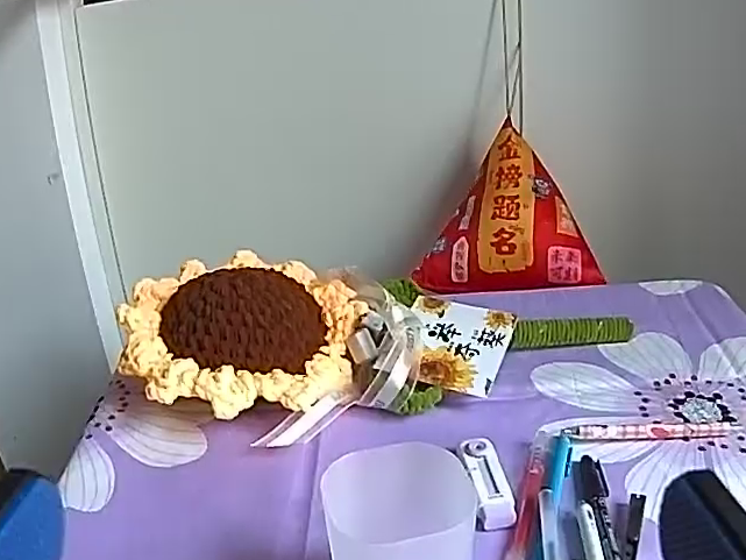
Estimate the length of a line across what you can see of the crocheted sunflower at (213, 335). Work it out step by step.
Physical span ≈ 18.4 cm
Opposite edges: (126, 340), (354, 329)
Apparent span = √((354 - 126)² + (340 - 329)²) = 228 px
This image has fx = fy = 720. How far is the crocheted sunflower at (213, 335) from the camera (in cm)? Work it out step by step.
Distance = focal length × physical span / apparent span = 720 × 18.4 / 228 = 58.1 cm
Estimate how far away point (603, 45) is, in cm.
79.6
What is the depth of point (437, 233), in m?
0.89
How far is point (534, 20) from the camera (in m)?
0.78
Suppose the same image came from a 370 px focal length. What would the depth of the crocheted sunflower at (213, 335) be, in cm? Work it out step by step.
Distance = focal length × physical span / apparent span = 370 × 18.4 / 228 = 29.9 cm
